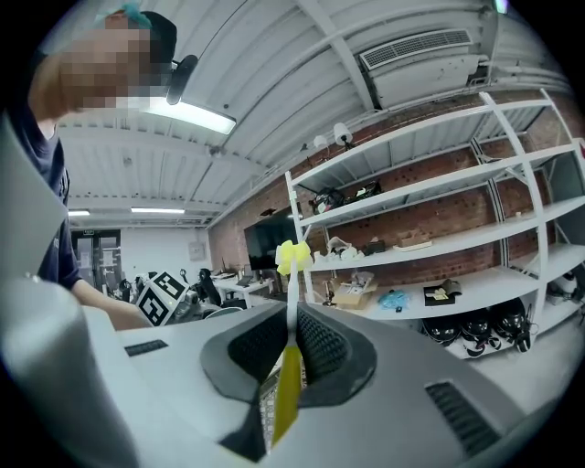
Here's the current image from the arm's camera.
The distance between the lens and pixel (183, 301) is 7.9 inches.
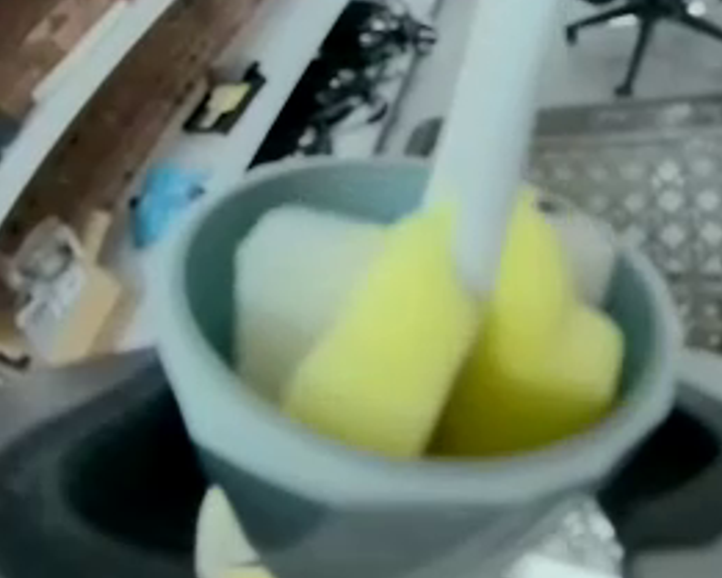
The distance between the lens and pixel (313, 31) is 43.7 inches.
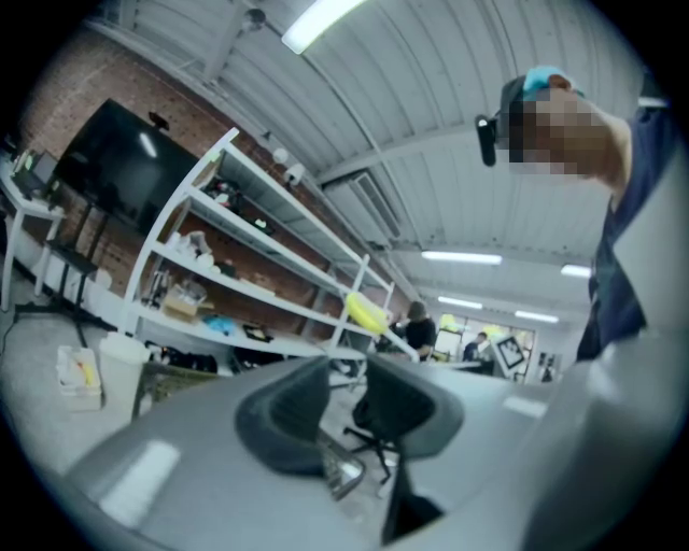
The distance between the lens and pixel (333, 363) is 92.4 inches.
